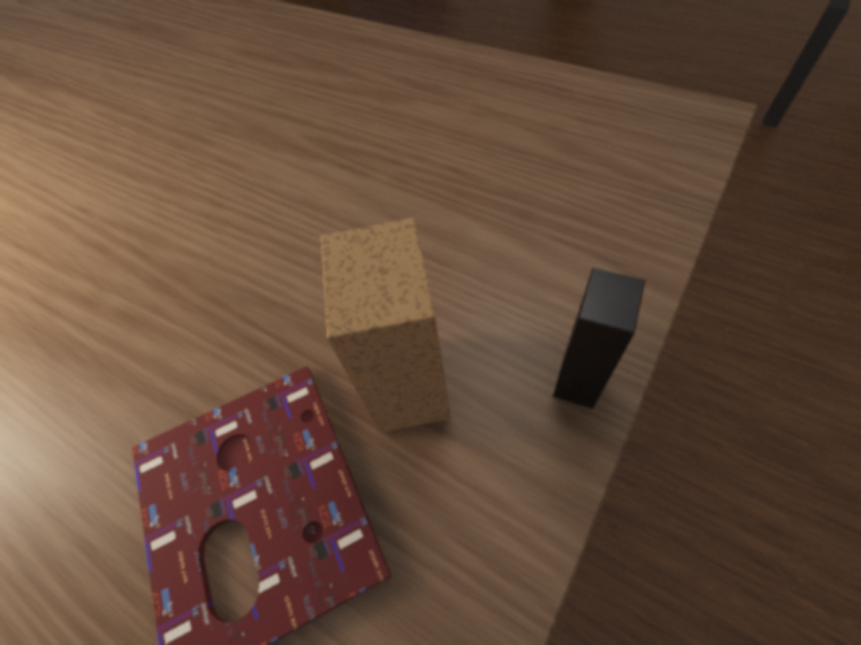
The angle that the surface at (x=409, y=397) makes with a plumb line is 0 deg.
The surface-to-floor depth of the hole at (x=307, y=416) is 0.3 centimetres.
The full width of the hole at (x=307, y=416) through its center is 1.1 centimetres.
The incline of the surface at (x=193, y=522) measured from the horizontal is 0 deg.
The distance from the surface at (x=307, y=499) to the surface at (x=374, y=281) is 17.9 centimetres.
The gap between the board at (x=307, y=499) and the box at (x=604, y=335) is 16.4 centimetres.
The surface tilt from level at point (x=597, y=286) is 0 deg.
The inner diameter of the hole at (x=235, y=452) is 3.0 centimetres.
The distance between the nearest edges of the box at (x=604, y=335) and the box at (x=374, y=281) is 8.1 centimetres.
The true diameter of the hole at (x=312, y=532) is 1.4 centimetres.
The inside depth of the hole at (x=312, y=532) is 0.5 centimetres.
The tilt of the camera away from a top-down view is 32 deg.
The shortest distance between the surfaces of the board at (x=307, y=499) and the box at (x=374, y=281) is 3.2 centimetres.
